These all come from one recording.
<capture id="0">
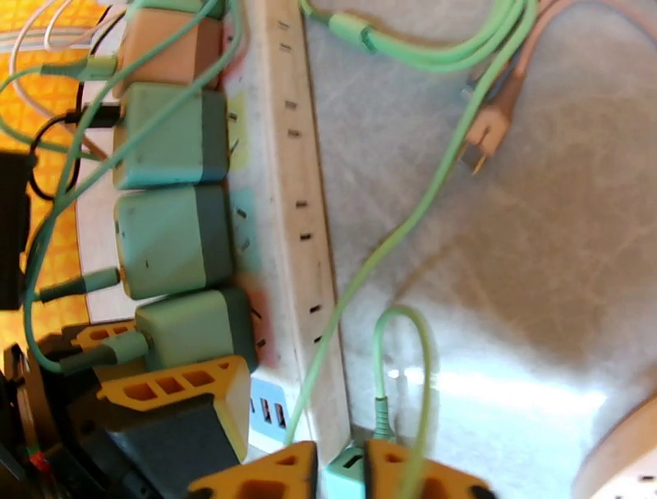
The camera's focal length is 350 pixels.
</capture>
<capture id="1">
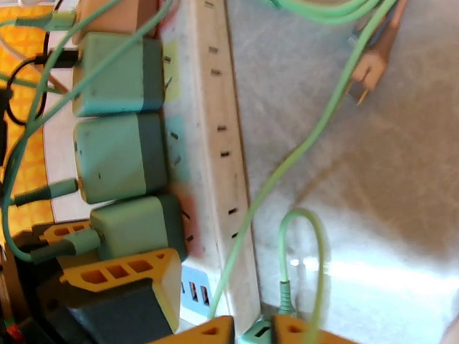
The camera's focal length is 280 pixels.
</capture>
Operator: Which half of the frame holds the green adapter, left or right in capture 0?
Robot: left
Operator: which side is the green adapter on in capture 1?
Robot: left
